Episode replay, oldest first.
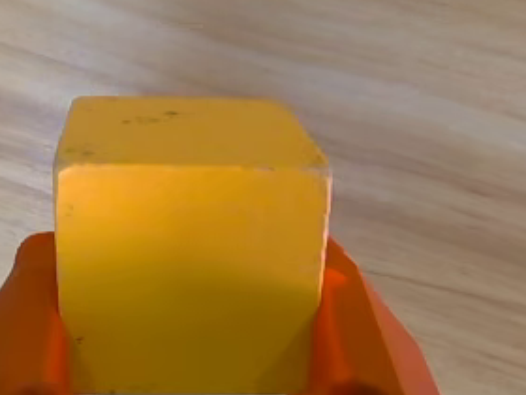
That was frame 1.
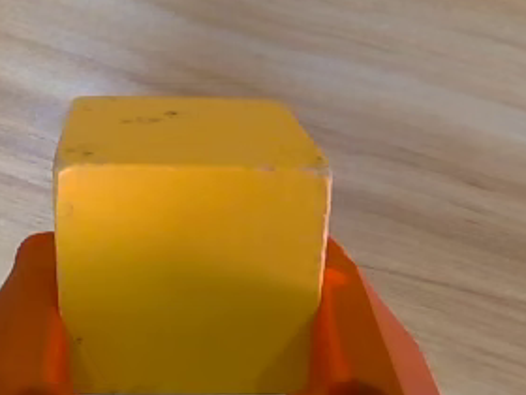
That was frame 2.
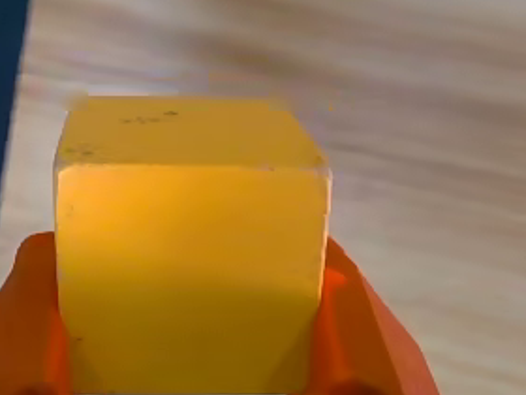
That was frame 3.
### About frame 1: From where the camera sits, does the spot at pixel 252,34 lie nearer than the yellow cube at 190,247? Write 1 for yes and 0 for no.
0

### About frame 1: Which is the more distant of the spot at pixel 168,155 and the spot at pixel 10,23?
It would be the spot at pixel 10,23.

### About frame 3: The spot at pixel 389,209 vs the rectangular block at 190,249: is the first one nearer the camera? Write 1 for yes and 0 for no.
0

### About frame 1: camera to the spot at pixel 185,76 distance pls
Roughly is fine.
25 cm, roughly.

